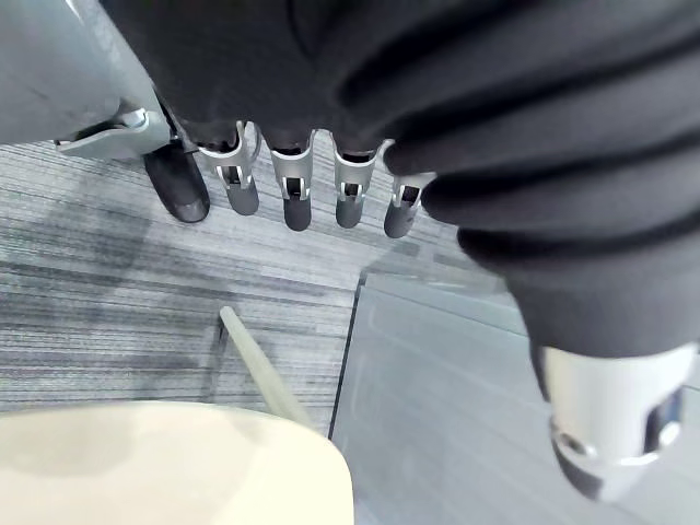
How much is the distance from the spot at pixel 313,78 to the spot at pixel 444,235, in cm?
Approximately 75.2 cm
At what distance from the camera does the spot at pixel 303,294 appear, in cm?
Approximately 68.0 cm
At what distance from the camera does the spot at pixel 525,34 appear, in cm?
Approximately 4.4 cm
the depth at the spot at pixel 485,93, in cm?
Approximately 5.2 cm
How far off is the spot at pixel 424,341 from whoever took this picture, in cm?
Approximately 57.0 cm
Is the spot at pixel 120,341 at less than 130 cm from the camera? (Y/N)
Y
